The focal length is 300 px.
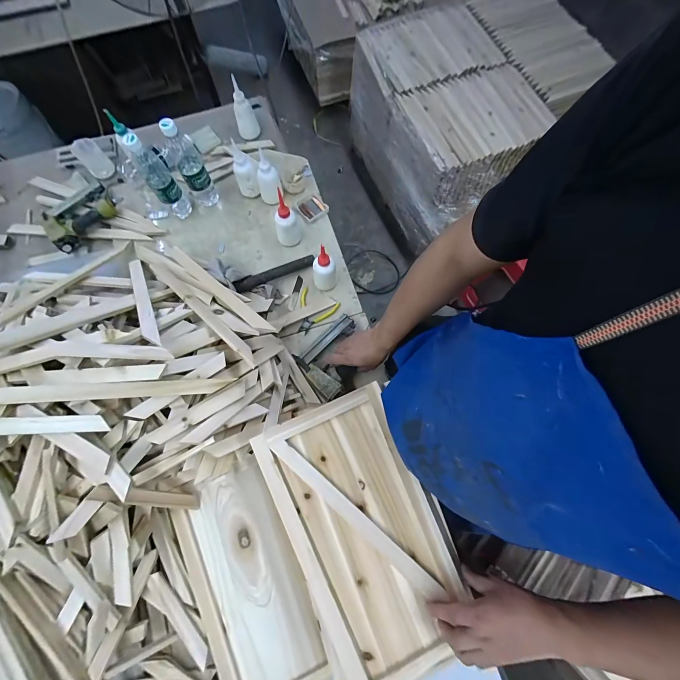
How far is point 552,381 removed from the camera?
232 mm

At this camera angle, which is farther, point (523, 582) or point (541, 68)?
point (541, 68)

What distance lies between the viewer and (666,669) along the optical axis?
0.321 metres

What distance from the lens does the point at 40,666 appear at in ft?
1.668

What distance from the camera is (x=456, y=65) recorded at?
3.862ft

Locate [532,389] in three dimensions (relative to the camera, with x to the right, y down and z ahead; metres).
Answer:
(0.160, 0.041, 0.250)

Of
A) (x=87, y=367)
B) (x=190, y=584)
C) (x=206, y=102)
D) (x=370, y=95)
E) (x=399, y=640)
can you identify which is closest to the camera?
(x=399, y=640)

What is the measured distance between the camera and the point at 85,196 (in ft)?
2.698

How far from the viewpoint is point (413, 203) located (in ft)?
4.160

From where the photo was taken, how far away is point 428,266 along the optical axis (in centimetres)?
44.9

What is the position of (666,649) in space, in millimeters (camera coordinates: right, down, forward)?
(356, 337, 327)

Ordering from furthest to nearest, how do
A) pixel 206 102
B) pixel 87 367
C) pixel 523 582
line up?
pixel 206 102 > pixel 523 582 > pixel 87 367

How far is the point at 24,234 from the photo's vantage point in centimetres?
82.7

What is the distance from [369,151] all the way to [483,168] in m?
0.624

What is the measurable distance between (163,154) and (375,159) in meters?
0.953

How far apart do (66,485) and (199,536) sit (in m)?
0.262

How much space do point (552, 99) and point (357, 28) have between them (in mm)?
1055

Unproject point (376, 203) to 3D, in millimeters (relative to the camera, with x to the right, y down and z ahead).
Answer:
(206, -771, 1697)

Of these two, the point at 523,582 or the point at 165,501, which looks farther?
the point at 523,582

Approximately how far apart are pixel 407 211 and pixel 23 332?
4.335 feet

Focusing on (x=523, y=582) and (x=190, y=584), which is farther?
(x=523, y=582)

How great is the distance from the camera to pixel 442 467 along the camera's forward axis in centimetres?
38.5

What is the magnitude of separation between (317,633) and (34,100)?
96.91 inches
